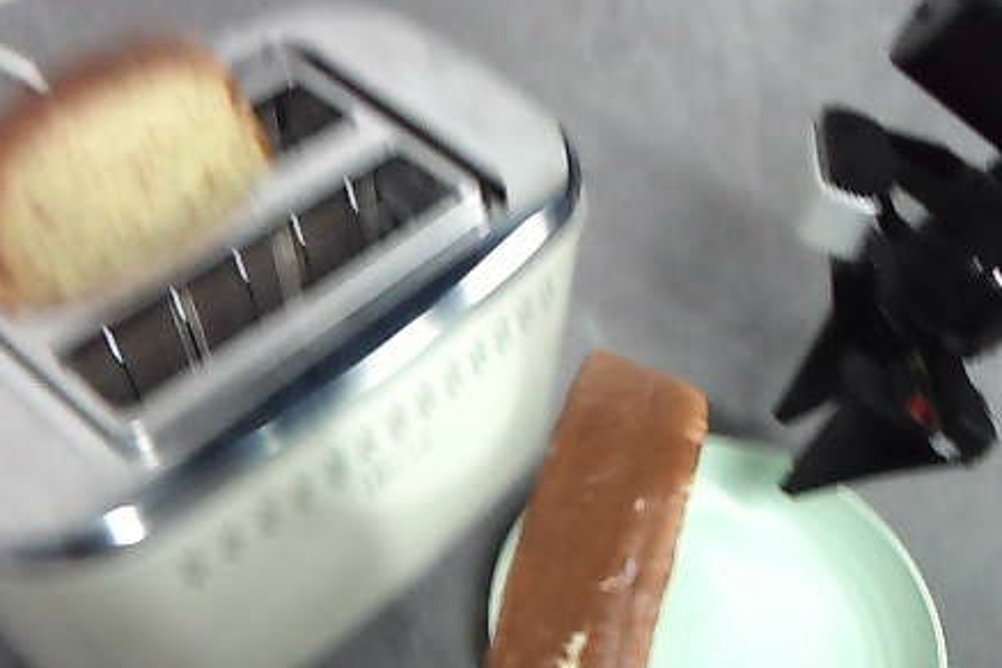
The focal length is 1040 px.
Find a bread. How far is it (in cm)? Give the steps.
Pixel: (108, 173)
Edge pixels: (49, 94), (154, 258)
Apparent size = √((154 − 49)² + (258 − 94)²) = 195 px
Real size ≈ 5.8 cm
Distance = focal length × real size ÷ apparent size = 1040 × 5.8 ÷ 195 = 30.9 cm
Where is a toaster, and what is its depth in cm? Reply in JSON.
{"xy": [179, 478], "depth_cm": 29.1}
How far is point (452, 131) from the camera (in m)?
0.38
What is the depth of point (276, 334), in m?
0.32
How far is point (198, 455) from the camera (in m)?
0.29
